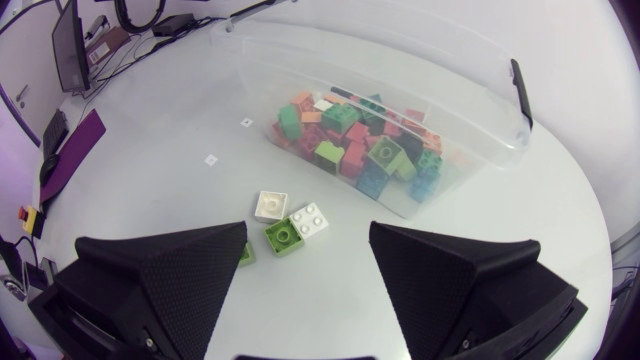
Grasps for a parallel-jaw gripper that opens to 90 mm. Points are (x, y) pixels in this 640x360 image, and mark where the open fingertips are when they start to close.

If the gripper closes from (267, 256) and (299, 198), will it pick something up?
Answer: Yes

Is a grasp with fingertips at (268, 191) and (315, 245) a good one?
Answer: Yes

